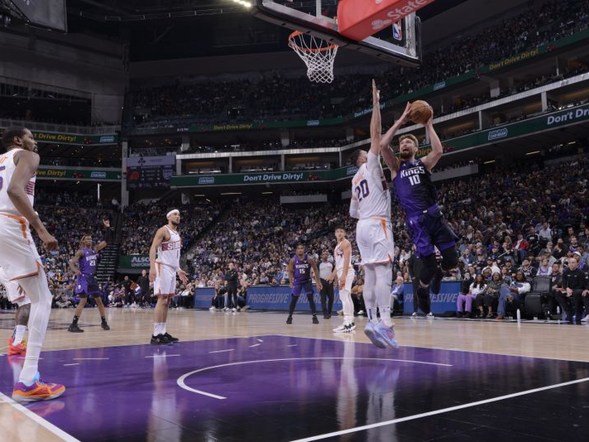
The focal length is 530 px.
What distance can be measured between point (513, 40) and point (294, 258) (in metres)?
24.9

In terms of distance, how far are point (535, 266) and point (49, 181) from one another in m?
40.3

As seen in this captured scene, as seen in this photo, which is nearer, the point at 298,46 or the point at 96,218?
the point at 298,46

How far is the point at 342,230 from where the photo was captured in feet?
36.2

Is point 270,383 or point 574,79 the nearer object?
point 270,383

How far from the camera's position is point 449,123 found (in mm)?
35780

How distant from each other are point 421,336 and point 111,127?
39.0 meters

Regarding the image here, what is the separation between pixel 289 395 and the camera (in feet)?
14.4

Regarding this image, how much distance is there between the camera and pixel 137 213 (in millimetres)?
42039

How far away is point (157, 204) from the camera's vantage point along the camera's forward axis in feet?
141

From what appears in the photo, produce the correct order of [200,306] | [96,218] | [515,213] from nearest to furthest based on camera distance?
[515,213], [200,306], [96,218]

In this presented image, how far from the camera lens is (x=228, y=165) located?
43361 mm

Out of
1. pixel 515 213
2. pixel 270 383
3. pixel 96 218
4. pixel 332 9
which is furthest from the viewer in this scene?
pixel 96 218

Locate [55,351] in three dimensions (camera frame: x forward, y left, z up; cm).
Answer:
(782, 354, -193)

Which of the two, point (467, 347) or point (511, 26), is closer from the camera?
point (467, 347)

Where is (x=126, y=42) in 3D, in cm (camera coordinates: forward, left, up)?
(4498, 1430, 1521)

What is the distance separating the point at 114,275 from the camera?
3760 centimetres

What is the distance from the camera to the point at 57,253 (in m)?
34.6

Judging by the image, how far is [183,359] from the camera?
6774mm

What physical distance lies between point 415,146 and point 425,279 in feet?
5.22

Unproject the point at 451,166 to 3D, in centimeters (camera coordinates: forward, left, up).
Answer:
(3484, -1038, 359)

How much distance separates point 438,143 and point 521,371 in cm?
263

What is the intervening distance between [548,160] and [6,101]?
39.9m
